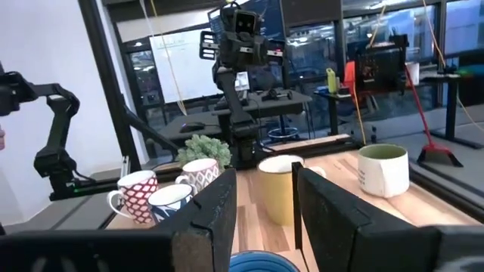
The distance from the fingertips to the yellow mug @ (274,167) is thirty-nine centimetres.
